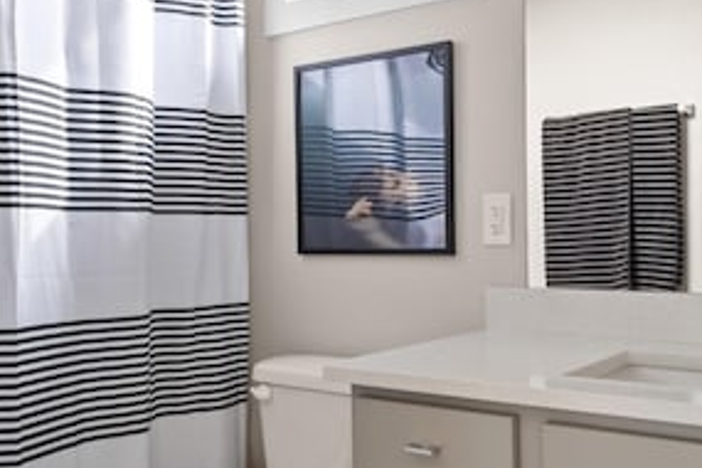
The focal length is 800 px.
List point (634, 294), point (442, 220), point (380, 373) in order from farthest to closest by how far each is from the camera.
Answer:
point (442, 220) > point (634, 294) > point (380, 373)

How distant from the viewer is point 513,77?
1.88 meters

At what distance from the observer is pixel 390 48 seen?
2133 mm

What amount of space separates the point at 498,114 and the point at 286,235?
78 cm

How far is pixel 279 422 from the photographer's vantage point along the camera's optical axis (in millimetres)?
2097

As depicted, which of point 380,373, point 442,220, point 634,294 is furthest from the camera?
point 442,220

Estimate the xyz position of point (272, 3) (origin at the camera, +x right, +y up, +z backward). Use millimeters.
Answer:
(-216, 672, -2408)

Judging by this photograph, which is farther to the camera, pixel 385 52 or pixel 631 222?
pixel 385 52

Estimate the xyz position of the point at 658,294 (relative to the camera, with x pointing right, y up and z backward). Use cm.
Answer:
(66, -13, -164)

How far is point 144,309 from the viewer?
218 cm

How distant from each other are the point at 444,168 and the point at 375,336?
50cm

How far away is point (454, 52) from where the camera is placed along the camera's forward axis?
1993mm

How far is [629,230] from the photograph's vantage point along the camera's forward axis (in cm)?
169

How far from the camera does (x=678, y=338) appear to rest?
1.60 metres

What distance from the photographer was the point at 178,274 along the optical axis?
90.2 inches

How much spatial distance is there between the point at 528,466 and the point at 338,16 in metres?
1.41

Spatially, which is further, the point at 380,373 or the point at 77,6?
the point at 77,6

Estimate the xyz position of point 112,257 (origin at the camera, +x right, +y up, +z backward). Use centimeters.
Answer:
(-58, -6, -212)

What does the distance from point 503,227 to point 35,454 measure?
1.19m

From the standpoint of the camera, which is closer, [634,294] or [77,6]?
[634,294]

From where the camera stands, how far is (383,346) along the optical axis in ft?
7.11

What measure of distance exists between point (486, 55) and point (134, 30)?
910mm

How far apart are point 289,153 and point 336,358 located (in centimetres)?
61
